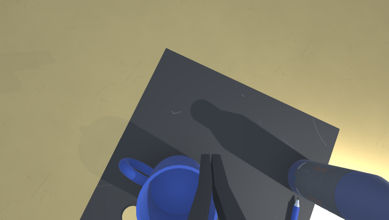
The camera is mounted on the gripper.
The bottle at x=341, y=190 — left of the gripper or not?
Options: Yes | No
No
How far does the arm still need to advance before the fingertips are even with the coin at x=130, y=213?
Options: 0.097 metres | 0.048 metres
0.048 metres
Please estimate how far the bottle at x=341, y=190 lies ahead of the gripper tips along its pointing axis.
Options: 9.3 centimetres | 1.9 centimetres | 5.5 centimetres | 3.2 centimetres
3.2 centimetres
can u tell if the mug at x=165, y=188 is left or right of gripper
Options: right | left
left
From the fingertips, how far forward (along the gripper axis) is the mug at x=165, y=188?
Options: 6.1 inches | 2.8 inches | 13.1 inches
2.8 inches
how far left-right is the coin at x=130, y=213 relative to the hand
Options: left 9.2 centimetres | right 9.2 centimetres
left 9.2 centimetres
